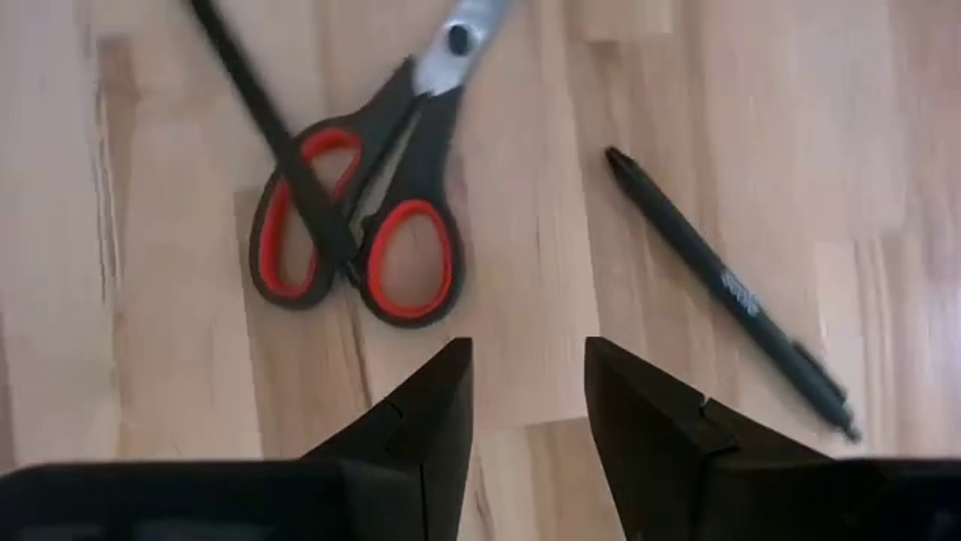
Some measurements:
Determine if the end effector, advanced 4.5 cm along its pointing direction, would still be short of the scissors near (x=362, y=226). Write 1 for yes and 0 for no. 1
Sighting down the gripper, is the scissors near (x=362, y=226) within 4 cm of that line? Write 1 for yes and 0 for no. 0
